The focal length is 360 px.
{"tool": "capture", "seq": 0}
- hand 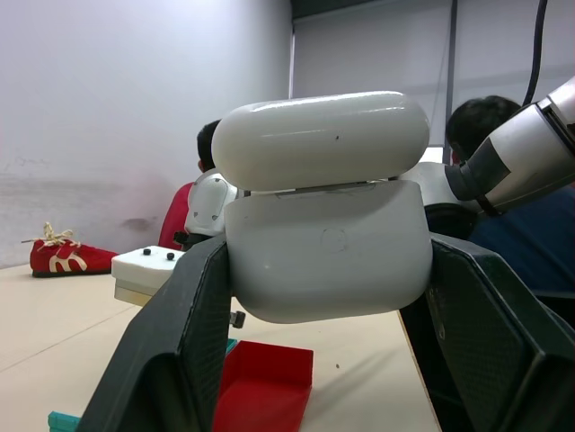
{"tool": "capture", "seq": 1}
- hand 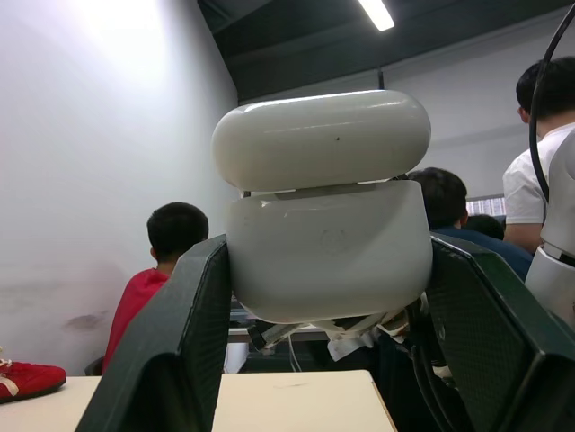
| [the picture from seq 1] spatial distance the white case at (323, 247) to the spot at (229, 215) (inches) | 1 |
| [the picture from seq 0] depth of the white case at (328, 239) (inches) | 3 |
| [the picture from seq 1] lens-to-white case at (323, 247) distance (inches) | 3 |
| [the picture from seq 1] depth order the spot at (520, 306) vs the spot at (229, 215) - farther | spot at (229, 215) |
